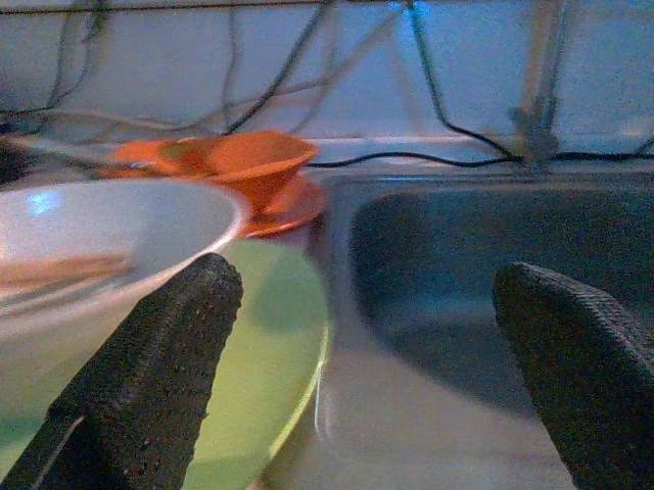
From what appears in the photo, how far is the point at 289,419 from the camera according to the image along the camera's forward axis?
0.501ft

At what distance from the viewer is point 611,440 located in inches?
2.48

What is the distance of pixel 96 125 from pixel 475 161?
499mm

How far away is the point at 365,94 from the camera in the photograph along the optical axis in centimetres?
51.4

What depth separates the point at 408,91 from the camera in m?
0.51

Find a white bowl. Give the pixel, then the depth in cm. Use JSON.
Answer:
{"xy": [103, 230], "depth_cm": 23.6}

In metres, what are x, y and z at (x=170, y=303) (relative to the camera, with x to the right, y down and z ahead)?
(-0.029, 0.010, 0.075)

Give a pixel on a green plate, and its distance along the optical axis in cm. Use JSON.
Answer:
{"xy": [271, 357], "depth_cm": 18.5}

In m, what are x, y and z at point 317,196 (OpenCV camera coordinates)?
(-0.013, -0.049, 0.409)

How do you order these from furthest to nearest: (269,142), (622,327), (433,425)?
(269,142), (433,425), (622,327)

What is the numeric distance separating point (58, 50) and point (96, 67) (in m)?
0.05

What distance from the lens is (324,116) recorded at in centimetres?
53.0

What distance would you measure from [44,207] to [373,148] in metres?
0.40

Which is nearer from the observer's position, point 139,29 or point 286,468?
point 286,468

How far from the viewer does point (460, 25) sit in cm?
47.0

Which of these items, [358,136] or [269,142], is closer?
[269,142]

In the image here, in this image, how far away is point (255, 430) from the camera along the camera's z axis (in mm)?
148

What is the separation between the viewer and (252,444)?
0.14m

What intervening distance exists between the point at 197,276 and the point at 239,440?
84mm

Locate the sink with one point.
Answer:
(480, 265)
